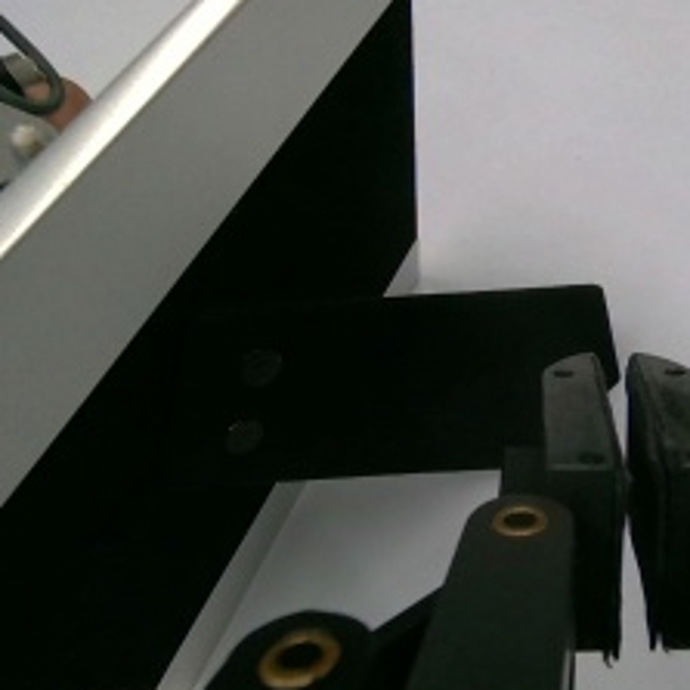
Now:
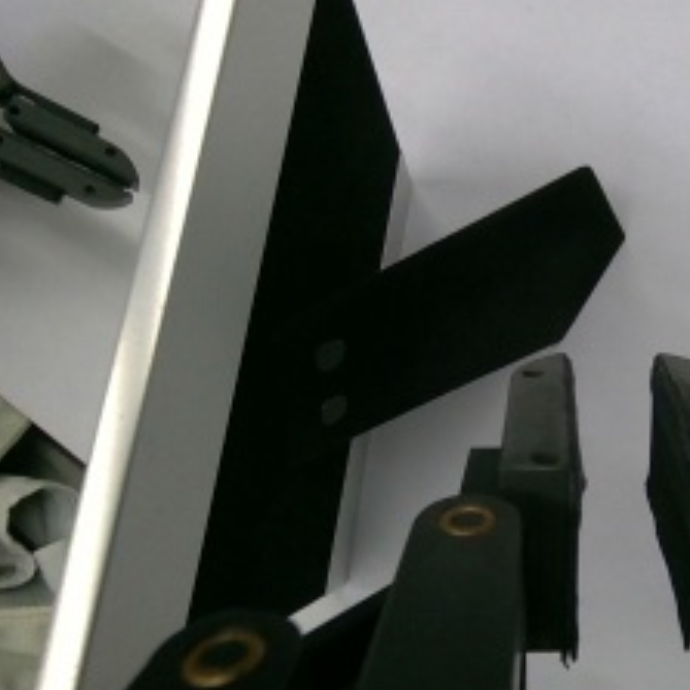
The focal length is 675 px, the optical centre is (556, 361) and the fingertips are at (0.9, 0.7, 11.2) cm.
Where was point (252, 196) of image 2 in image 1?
[236, 151]
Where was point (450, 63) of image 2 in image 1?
[490, 184]
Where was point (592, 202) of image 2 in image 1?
[595, 316]
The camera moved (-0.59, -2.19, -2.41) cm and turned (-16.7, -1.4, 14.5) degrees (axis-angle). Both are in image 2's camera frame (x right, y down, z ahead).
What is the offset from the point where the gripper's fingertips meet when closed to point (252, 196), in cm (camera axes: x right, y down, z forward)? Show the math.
In image 1: (236, 151)
Lens distortion: small
With the camera's turn undone = (236, 151) rotated by (16.7, 1.4, -14.5) degrees = (143, 15)
Shift in y = 15 - 196 = -181 px
Pixels from centre = 15 - 361 = -346 px
Depth = (focal length · move down - pixels from centre · move ahead) / shift = (675 · (-2.19) - (-346) · (-2.41)) / (-181) = (-1478.25 - 833.86) / (-181) = -2312.11 / (-181) = 12.8 cm
Right of the camera = (x - centre x) · depth / focal length = (252 - 556) · 12.8 / 675 = -5.8 cm
Down from the camera = (y - centre y) · depth / focal length = (196 - 361) · 12.8 / 675 = -3.1 cm
From the fingertips = (right, down, depth) - fingertips = (-5.8, -3.1, 12.8) - (0.9, 0.7, 11.2) = (-6.7, -3.8, 1.6) cm
Between the fingers? no
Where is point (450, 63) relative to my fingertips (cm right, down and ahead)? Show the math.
In image 1: (490, 184)
Lens distortion: small
With the camera's turn undone = (490, 184) rotated by (16.7, 1.4, -14.5) degrees = (425, -23)
Shift in y = -23 - 63 = -86 px
Pixels from centre = -23 - 361 = -384 px
Depth = (focal length · move down - pixels from centre · move ahead) / shift = (675 · (-2.19) - (-384) · (-2.41)) / (-86) = (-1478.25 - 925.44) / (-86) = -2403.69 / (-86) = 27.9 cm
Right of the camera = (x - centre x) · depth / focal length = (450 - 556) · 27.9 / 675 = -4.4 cm
Down from the camera = (y - centre y) · depth / focal length = (63 - 361) · 27.9 / 675 = -12.3 cm
From the fingertips = (right, down, depth) - fingertips = (-4.4, -12.3, 27.9) - (0.9, 0.7, 11.2) = (-5.3, -13.0, 16.7) cm
Between the fingers? no
